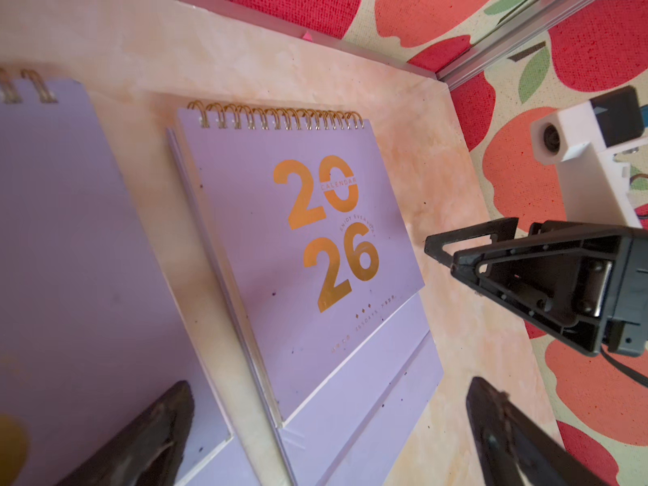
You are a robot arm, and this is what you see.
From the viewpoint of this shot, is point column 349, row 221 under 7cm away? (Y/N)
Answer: N.
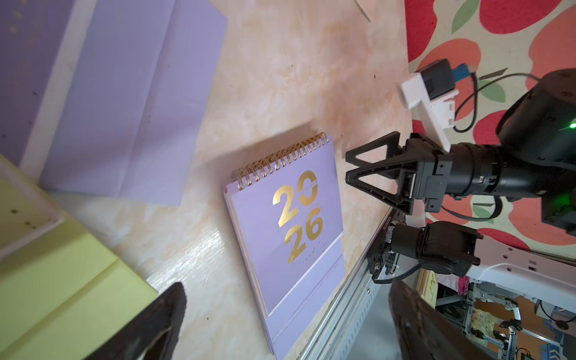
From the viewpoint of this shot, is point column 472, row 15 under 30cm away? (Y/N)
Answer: N.
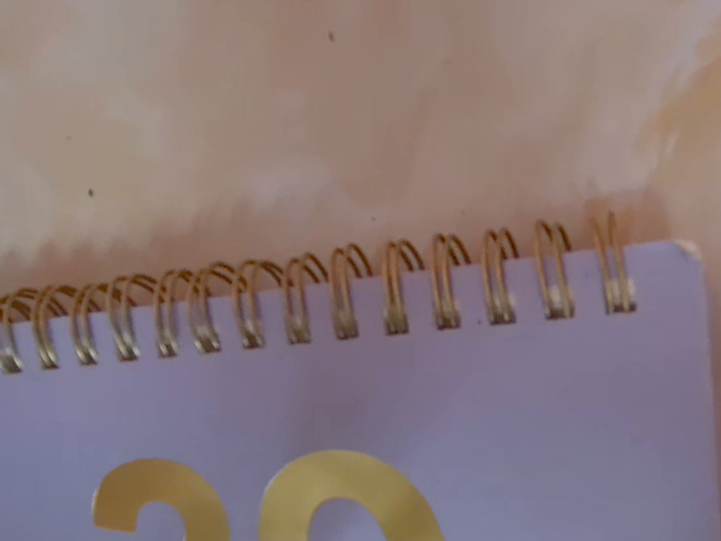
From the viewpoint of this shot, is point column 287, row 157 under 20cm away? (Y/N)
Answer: Y.
